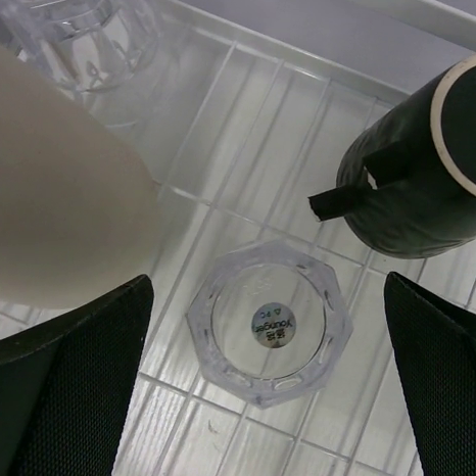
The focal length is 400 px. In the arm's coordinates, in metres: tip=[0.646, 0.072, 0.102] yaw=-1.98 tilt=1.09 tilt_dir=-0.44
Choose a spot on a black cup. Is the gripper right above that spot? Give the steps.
Black cup: pixel (468, 159)
Going straight down, the gripper lands at: (257, 294)
Offset right in the picture ≈ 0.058 m
Offset up in the picture ≈ 0.033 m
Picture right, in the arm's axes = (cos(yaw), sin(yaw)) = (cos(-1.98), sin(-1.98)) = (-0.398, -0.917)
Picture up, in the arm's axes = (-sin(yaw), cos(yaw)) = (0.917, -0.398)
Move = offset right × picture right + offset up × picture up = 0.058 × (-0.398, -0.917) + 0.033 × (0.917, -0.398) = (0.007, -0.066) m
Goal = tip + move = (0.646, 0.072) + (0.007, -0.066) = (0.653, 0.006) m
Length of the move = √(0.007² + (-0.066)²) = 0.066 m
Lined up (within 0.02 m)? 0.066 ≥ 0.02, so no
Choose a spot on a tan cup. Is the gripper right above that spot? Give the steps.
Tan cup: pixel (29, 190)
Going straight down, the gripper lands at: (257, 294)
Offset right in the picture ≈ -0.063 m
Offset up in the picture ≈ 0.019 m
Picture right, in the arm's axes = (cos(yaw), sin(yaw)) = (cos(-1.98), sin(-1.98)) = (-0.398, -0.917)
Picture up, in the arm's axes = (-sin(yaw), cos(yaw)) = (0.917, -0.398)
Move = offset right × picture right + offset up × picture up = -0.063 × (-0.398, -0.917) + 0.019 × (0.917, -0.398) = (0.042, 0.050) m
Goal = tip + move = (0.646, 0.072) + (0.042, 0.050) = (0.688, 0.122) m
Length of the move = √(0.042² + 0.050²) = 0.065 m
Lined up (within 0.02 m)? 0.065 ≥ 0.02, so no
